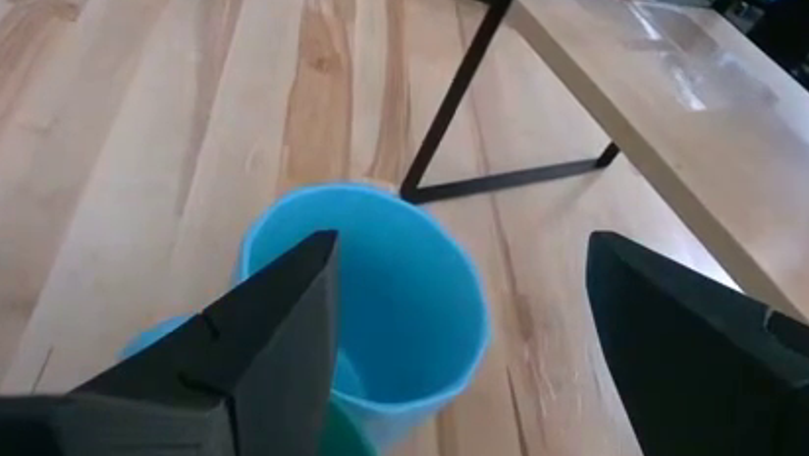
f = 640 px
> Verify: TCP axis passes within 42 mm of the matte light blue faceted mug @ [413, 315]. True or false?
false
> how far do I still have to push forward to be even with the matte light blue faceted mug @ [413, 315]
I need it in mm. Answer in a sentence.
Ignoring sideways offset, the matte light blue faceted mug @ [413, 315] is ahead of the fingertips along the approach axis by 114 mm.
